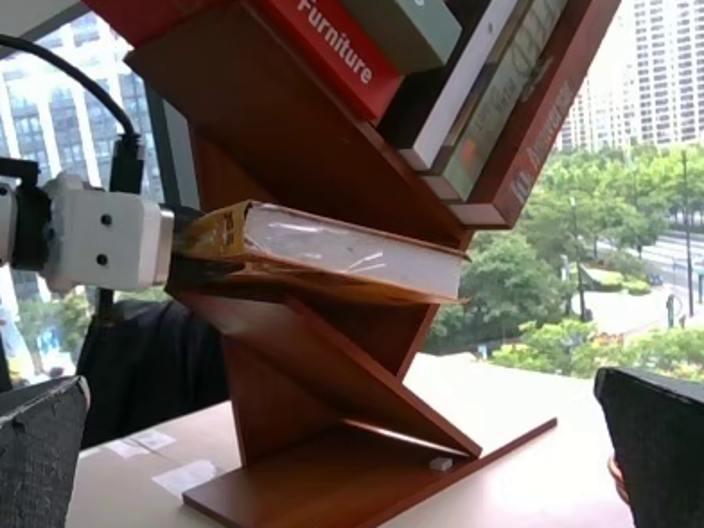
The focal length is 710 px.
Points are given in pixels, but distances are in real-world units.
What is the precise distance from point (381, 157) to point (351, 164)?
26 mm

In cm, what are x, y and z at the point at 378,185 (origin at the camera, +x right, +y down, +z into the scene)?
(1.5, -4.8, 44.4)

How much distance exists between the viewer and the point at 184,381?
0.90 meters

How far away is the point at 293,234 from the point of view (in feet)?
1.13

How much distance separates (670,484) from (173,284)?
0.35m

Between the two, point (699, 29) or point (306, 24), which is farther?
point (699, 29)

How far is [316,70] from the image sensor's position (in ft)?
1.26

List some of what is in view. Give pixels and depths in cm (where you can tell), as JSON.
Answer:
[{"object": "wooden bookshelf", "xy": [318, 482]}, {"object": "book", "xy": [327, 255], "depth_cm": 35.8}]

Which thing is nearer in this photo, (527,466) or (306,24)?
(306,24)

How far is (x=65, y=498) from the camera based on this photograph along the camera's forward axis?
3.40 inches

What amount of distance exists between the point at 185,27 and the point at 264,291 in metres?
0.15

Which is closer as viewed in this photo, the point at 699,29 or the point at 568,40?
the point at 568,40

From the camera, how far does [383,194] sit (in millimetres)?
452

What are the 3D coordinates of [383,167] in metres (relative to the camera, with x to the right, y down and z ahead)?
(0.018, -0.056, 0.426)

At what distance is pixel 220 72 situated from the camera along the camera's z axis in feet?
1.35

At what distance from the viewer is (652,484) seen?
0.09 metres

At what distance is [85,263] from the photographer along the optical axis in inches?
13.39

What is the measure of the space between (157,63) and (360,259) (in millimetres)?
182
